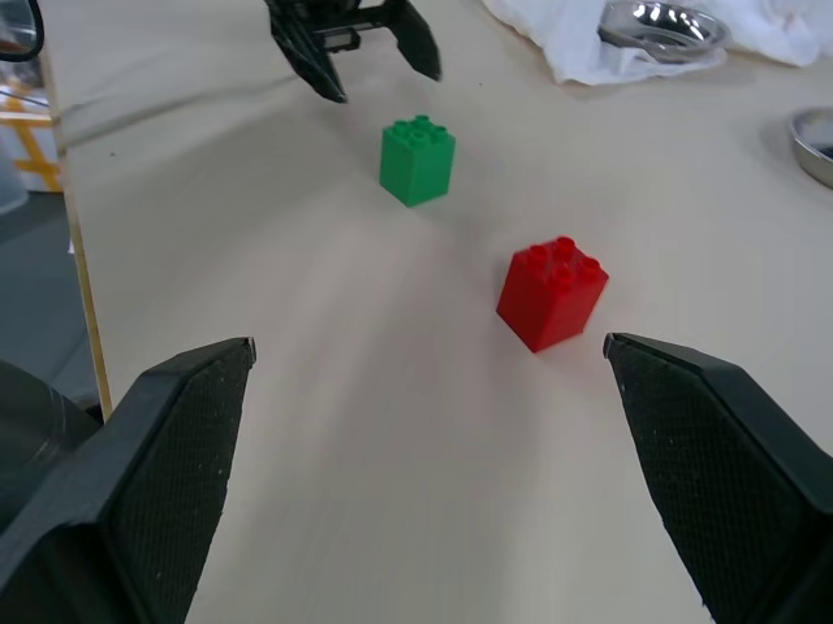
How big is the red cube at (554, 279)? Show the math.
Physical size ≈ 5.0 cm
Edge pixels: (524, 342), (573, 242)
Size in the image = √((573 - 524)² + (342 - 242)²) = 111 px
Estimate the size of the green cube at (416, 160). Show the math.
Physical size ≈ 5.2 cm
Edge pixels: (414, 205), (420, 115)
Size in the image = √((420 - 414)² + (205 - 115)²) = 90 px
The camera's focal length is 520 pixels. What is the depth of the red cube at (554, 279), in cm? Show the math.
Distance from the camera = focal length · physical size / size in the image = 520 · 5.0 / 111 = 23.4 cm
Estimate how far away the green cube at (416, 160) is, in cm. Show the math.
Distance from the camera = focal length · physical size / size in the image = 520 · 5.2 / 90 = 30.0 cm
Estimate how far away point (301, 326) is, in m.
0.24
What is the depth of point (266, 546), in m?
0.17
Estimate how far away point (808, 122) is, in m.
0.42
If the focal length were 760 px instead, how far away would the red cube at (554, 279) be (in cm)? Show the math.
Distance from the camera = focal length · physical size / size in the image = 760 · 5.0 / 111 = 34.2 cm
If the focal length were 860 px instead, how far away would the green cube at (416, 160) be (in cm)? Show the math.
Distance from the camera = focal length · physical size / size in the image = 860 · 5.2 / 90 = 49.7 cm
